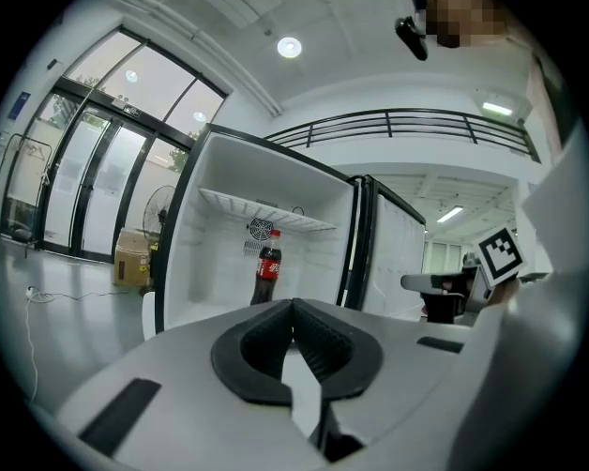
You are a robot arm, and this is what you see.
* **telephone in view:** nope
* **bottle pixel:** (266, 269)
